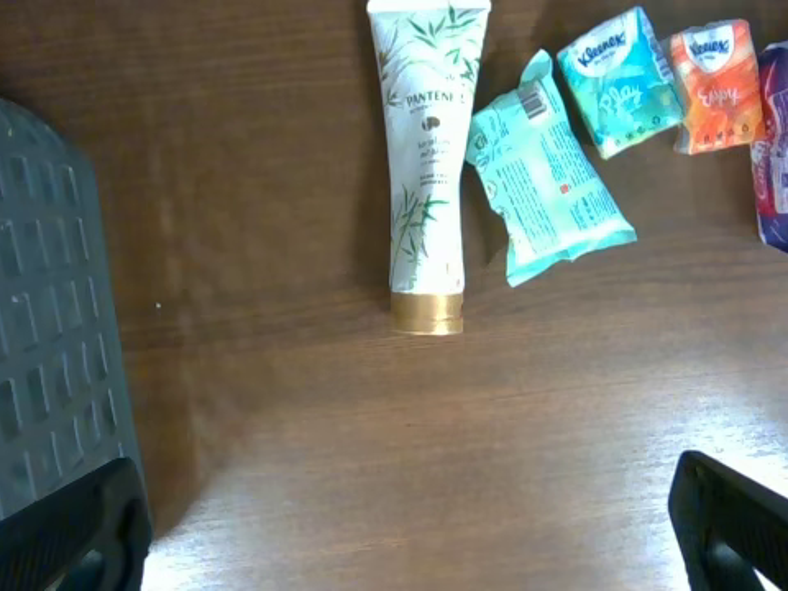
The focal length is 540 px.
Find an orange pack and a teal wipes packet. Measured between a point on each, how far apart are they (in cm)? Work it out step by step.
Orange pack: at (711, 50), depth ≈ 32.7 cm
Teal wipes packet: at (550, 199), depth ≈ 32.8 cm
Offset in the image plane ≈ 13.7 cm
Depth offset = 32.8 - 32.7 = 0.1 cm
Distance = sqrt(offset in the image plane^2 + depth offset^2) = sqrt(13.7^2 + 0.1^2) = 13.7 cm
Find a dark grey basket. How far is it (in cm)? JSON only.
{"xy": [7, 399], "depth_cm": 24.2}
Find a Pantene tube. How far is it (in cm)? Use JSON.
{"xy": [427, 30], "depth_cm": 32.9}
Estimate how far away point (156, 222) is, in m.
0.368
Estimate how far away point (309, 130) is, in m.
0.360
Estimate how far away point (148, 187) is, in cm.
36.5
